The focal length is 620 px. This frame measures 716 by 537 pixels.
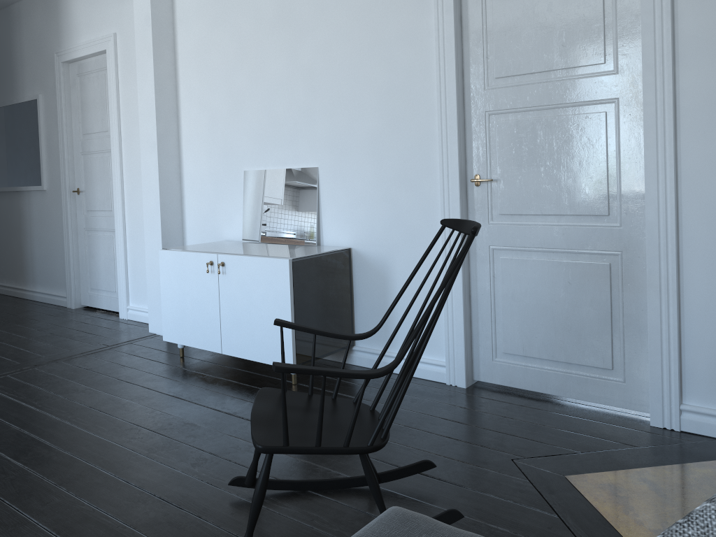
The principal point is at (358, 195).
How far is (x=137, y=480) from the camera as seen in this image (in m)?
2.44

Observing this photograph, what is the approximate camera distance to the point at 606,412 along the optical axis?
2.94m

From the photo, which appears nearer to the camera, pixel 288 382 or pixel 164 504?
pixel 164 504

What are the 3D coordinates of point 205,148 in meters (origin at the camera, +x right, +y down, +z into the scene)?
(-1.14, -0.35, 4.63)

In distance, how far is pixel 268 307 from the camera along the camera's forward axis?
3486mm

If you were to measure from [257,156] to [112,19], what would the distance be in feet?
7.01

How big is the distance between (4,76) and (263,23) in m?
4.00

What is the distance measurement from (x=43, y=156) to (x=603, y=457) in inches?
225

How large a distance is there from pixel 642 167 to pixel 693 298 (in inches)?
24.1

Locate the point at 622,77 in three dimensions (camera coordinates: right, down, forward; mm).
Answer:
(1226, -543, 2853)

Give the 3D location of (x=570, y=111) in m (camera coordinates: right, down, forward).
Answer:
(1.04, -0.41, 3.01)

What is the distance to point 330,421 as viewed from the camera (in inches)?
81.2

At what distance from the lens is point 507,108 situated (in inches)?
126

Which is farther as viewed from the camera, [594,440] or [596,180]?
[596,180]

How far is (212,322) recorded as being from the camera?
3.79 meters

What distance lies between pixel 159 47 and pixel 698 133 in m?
3.71

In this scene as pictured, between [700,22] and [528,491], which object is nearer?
[528,491]

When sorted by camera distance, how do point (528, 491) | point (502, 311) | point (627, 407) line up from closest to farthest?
point (528, 491), point (627, 407), point (502, 311)

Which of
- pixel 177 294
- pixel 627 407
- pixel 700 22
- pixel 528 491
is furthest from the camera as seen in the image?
pixel 177 294

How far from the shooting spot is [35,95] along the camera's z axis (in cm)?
616

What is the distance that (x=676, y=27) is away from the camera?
2659 mm

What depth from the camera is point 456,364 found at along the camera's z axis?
11.1ft

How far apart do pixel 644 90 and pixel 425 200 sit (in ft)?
4.14
